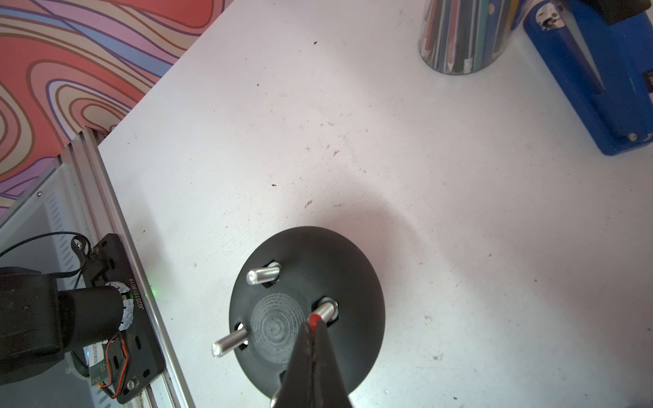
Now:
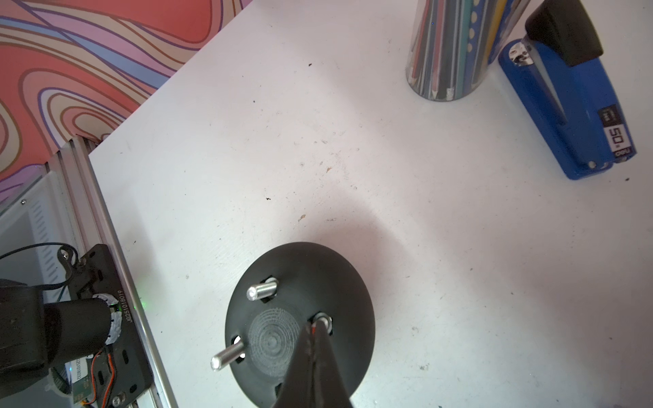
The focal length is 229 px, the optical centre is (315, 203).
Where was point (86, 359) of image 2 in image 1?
[101, 344]
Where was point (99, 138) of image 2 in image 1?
[107, 129]
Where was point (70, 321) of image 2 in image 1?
[83, 307]
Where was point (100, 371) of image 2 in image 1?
[115, 356]
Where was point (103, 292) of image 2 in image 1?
[115, 280]
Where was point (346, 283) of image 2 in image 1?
[354, 269]
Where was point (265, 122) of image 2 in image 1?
[269, 106]
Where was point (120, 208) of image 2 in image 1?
[129, 198]
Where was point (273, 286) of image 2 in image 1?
[276, 270]
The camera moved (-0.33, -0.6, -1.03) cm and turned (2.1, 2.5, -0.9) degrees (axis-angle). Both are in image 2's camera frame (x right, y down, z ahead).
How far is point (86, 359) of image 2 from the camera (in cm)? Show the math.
Same point in image 1: (101, 344)
Lens distortion: small, but non-square pixels can throw off triangulation
Depth: about 28.5 cm
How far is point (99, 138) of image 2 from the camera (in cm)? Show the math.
Same point in image 1: (107, 129)
Lens distortion: small
With the camera's turn undone = (107, 129) rotated by (-2.1, -2.5, 0.9) degrees = (92, 132)
Shift in x = 92 - 99 = -7 px, too small to triangulate
Depth: about 43.8 cm
